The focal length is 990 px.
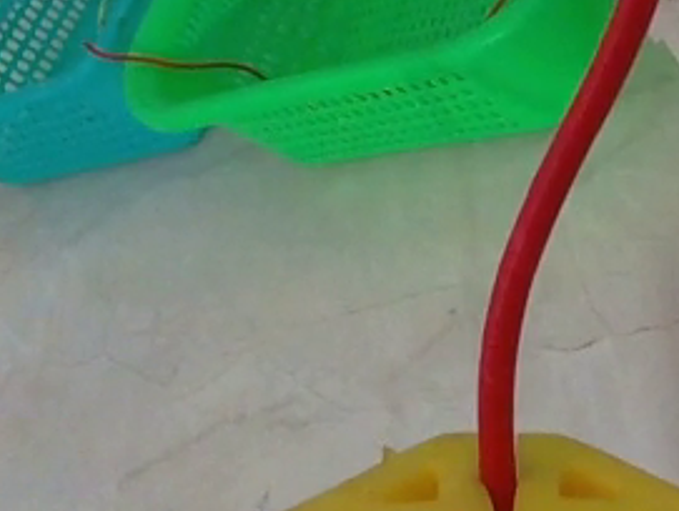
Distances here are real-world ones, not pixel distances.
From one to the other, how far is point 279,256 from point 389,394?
12.0cm

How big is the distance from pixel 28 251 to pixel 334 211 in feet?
0.851

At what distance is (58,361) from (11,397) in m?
0.036

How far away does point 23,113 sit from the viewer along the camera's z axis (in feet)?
1.900

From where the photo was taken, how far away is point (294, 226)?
529mm

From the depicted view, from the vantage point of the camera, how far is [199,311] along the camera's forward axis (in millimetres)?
539

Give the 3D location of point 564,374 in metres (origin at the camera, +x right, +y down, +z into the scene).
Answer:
(0.088, 0.046, 0.382)

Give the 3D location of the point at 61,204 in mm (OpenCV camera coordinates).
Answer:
(-182, -36, 688)

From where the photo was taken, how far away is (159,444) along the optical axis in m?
0.506

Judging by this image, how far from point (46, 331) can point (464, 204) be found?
28.5 centimetres

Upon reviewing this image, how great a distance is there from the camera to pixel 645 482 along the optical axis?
81mm

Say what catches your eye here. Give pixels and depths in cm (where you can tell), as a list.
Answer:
- green basket (424,106): 42.6 cm
- red wire (580,118)

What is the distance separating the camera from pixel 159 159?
2.116ft

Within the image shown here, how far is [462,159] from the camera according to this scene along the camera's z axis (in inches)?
18.79

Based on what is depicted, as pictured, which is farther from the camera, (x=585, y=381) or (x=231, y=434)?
(x=231, y=434)

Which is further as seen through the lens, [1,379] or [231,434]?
[1,379]

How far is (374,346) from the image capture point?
1.481ft

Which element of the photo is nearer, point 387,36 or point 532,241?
point 532,241
